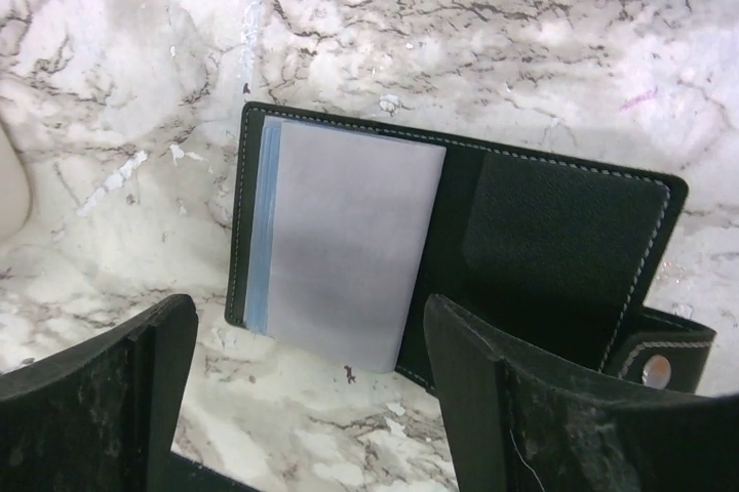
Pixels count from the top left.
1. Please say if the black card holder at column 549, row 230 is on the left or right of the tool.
right
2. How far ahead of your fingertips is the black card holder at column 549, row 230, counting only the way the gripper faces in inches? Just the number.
0.7
